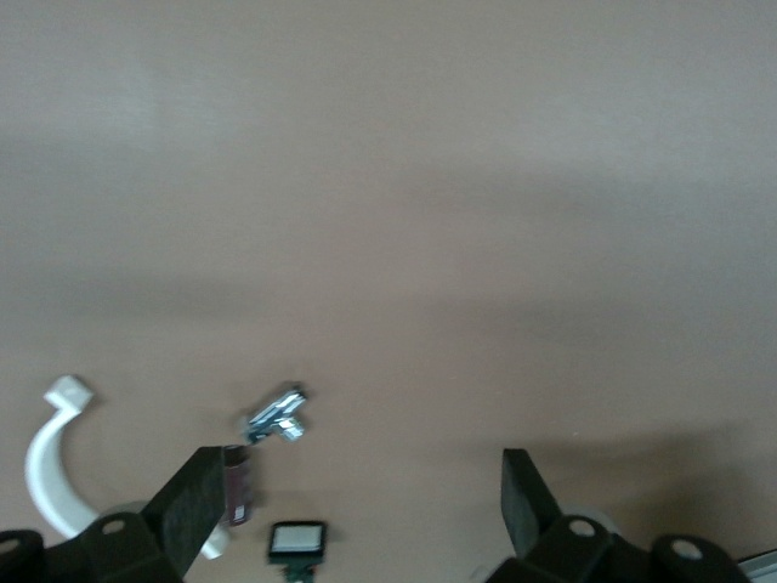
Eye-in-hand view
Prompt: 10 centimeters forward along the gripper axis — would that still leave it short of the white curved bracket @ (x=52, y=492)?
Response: Yep

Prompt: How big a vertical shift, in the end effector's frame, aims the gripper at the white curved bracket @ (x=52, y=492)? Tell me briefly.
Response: Roughly 12.2 centimeters down.

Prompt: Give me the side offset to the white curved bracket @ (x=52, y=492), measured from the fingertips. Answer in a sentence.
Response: It's 27.6 centimeters to the left.

